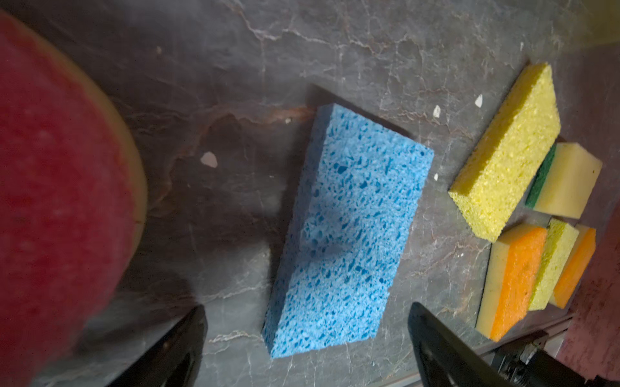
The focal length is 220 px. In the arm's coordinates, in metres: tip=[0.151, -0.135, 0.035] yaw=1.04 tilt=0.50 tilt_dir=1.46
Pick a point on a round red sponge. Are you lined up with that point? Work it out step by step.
Round red sponge: at (60, 187)
Going straight down, the gripper lands at: (292, 295)
Error right in the picture: about -0.060 m
Error up in the picture: about 0.062 m
Picture right, in the arm's axes = (cos(yaw), sin(yaw)) = (cos(1.04), sin(1.04)) = (0.506, 0.862)
Picture up, in the arm's axes = (-sin(yaw), cos(yaw)) = (-0.862, 0.506)
Move = error right * picture right + error up * picture up = -0.060 * (0.506, 0.862) + 0.062 * (-0.862, 0.506) = (-0.084, -0.020) m
Goal = tip + move = (0.151, -0.135) + (-0.084, -0.020) = (0.067, -0.155) m
Distance to move = sqrt((-0.084)^2 + (-0.020)^2) = 0.086 m
Lined up (within 0.02 m)? 0.086 >= 0.02, so no
